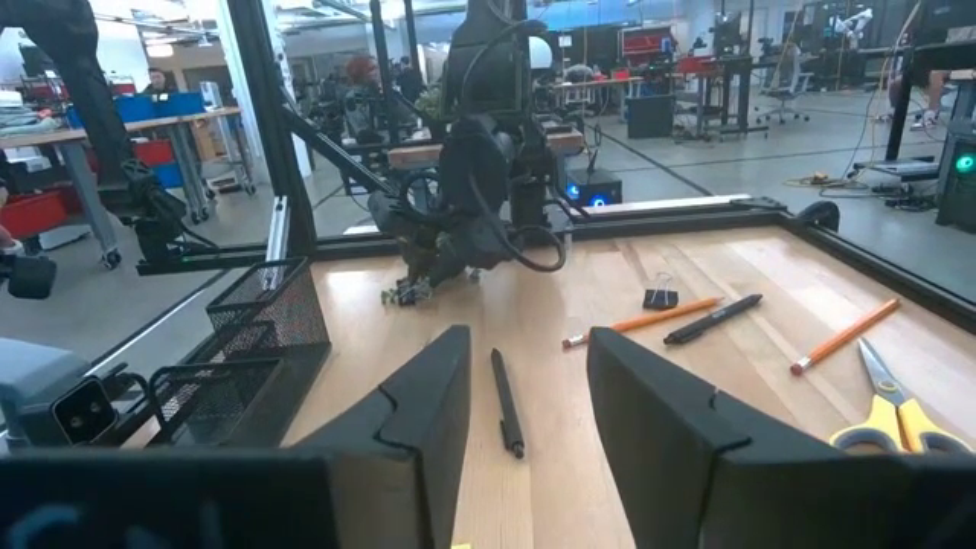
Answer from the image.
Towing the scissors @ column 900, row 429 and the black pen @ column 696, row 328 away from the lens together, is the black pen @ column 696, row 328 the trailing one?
no
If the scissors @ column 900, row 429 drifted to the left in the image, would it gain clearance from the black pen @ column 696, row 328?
no
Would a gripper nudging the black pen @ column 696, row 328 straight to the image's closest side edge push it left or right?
right
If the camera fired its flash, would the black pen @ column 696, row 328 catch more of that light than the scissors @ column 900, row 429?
no
